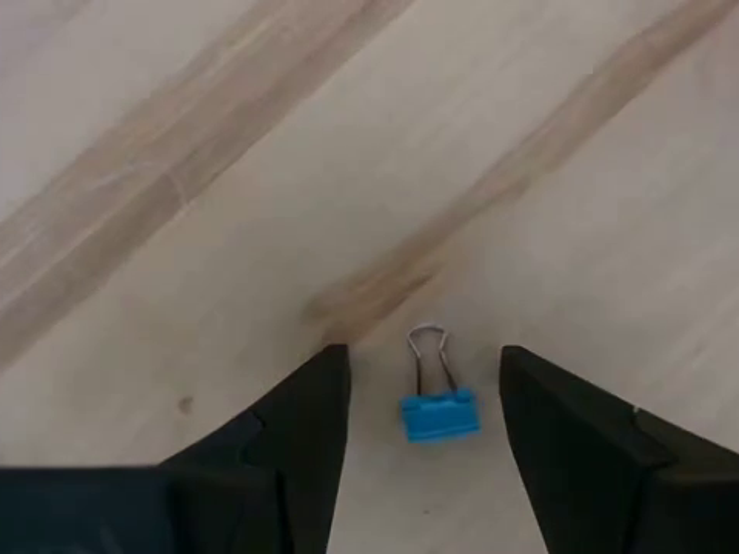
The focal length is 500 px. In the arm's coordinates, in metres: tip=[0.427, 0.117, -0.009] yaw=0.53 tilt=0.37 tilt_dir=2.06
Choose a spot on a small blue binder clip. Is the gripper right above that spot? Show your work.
Small blue binder clip: at (441, 417)
Where the gripper would land: (420, 363)
Error right in the picture ≈ 0.003 m
Error up in the picture ≈ -0.010 m
Picture right, in the arm's axes = (cos(yaw), sin(yaw)) = (cos(0.53), sin(0.53)) = (0.863, 0.506)
Picture up, in the arm's axes = (-sin(yaw), cos(yaw)) = (-0.506, 0.863)
Move = error right × picture right + error up × picture up = 0.003 × (0.863, 0.506) + (-0.010) × (-0.506, 0.863) = (0.008, -0.007) m
Goal = tip + move = (0.427, 0.117) + (0.008, -0.007) = (0.435, 0.110) m
Length of the move = √(0.008² + (-0.007)²) = 0.011 m
Lined up (within 0.02 m)? 0.011 < 0.02, so yes
